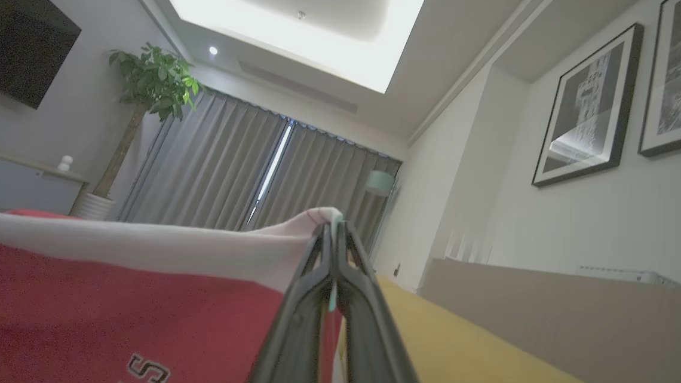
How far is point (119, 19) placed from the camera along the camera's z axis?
100.82 inches

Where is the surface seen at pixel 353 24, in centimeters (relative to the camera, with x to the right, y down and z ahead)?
(10.1, -128.0, 231.6)

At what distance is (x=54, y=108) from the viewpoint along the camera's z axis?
2245 millimetres

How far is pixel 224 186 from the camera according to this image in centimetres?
352.1

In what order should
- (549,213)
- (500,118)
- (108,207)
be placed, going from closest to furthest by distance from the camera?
1. (549,213)
2. (500,118)
3. (108,207)

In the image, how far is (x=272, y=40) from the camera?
2859 mm

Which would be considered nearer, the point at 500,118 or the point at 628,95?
the point at 628,95

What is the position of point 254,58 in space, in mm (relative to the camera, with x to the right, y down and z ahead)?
(-950, -1465, 3296)

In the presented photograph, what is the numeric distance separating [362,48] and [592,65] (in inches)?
65.50

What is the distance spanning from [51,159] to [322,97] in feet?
8.749

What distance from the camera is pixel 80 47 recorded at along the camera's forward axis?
7.544 feet

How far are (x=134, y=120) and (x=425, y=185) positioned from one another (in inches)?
111.04

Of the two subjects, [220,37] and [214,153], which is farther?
[214,153]

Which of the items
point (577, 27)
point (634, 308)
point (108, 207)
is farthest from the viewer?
point (108, 207)

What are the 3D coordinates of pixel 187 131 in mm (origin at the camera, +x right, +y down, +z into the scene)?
(-1892, -745, 3606)

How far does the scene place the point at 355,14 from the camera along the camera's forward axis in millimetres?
2238

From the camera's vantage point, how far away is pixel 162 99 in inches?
112.89

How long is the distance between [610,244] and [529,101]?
1.163 metres

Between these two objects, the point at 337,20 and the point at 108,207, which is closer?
the point at 337,20

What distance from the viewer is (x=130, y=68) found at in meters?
2.697

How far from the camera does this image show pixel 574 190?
46.55 inches

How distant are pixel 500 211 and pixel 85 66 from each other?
3.331m

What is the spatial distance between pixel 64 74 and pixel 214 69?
1720mm
